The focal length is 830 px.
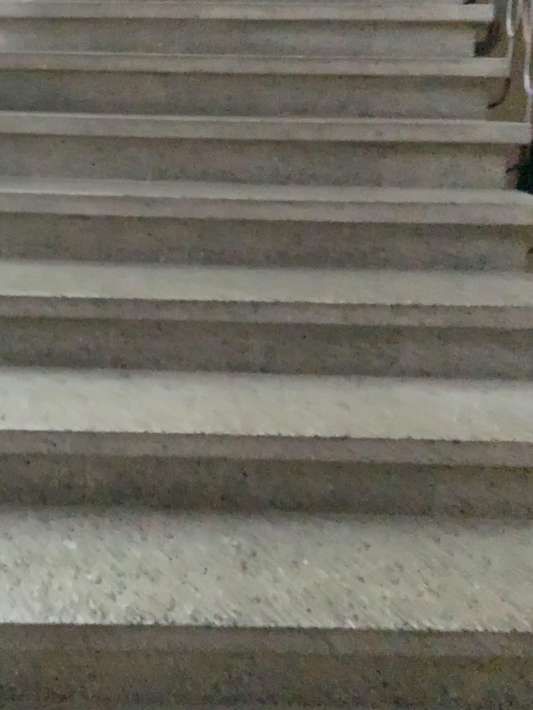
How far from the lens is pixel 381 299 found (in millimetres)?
1685

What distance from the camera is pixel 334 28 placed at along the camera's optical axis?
104 inches

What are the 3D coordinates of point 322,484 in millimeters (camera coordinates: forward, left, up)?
(1444, -97, -226)

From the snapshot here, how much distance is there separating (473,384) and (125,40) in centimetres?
164

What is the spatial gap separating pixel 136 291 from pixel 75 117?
2.70 feet

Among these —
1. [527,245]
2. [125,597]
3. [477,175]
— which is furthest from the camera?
[477,175]

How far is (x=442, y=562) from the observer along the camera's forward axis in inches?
51.9

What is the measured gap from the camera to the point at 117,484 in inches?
56.8

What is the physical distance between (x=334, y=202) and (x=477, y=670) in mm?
1098

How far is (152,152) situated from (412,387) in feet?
3.37

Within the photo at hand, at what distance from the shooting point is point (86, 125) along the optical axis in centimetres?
223

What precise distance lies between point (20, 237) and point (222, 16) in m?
1.22

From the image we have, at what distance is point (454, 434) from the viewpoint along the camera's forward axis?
1.42m

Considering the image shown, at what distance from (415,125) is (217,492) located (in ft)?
3.88

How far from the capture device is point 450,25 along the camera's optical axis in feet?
8.56

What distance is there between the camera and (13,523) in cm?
139

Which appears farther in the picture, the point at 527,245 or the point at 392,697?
the point at 527,245

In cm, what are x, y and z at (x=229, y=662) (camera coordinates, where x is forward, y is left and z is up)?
(118, 5, -44)

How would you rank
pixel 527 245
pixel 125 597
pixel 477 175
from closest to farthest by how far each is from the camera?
pixel 125 597, pixel 527 245, pixel 477 175

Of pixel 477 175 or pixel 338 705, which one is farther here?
pixel 477 175

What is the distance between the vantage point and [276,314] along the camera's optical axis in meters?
1.66

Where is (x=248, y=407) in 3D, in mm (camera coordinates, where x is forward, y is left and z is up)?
(1495, 31, -95)

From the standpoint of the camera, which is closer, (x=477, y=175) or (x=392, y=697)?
(x=392, y=697)
